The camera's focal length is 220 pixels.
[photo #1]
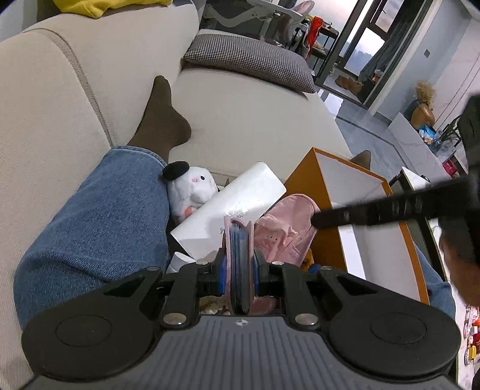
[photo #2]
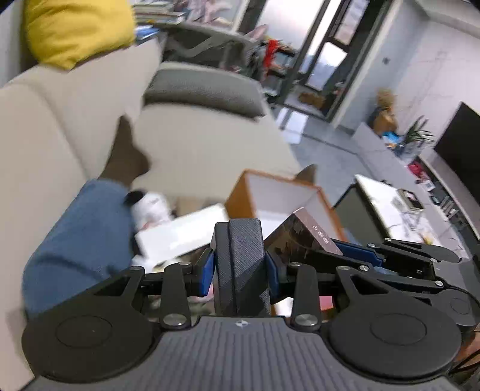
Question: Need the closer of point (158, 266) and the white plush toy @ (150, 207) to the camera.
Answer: point (158, 266)

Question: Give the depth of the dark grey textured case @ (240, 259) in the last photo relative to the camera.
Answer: ~13.2 cm

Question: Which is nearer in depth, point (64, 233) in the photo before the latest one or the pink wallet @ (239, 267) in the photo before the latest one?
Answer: the pink wallet @ (239, 267) in the photo before the latest one

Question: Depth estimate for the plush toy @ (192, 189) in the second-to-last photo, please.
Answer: ~29.1 cm

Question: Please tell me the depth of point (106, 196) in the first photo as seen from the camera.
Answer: ~21.7 cm

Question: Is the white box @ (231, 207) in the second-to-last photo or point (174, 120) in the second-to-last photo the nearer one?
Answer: the white box @ (231, 207) in the second-to-last photo

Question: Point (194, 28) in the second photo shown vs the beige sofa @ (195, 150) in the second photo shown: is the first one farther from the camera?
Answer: yes

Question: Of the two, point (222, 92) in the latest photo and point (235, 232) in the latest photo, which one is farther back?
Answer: point (222, 92) in the latest photo

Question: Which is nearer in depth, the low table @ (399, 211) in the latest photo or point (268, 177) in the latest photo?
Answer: point (268, 177) in the latest photo

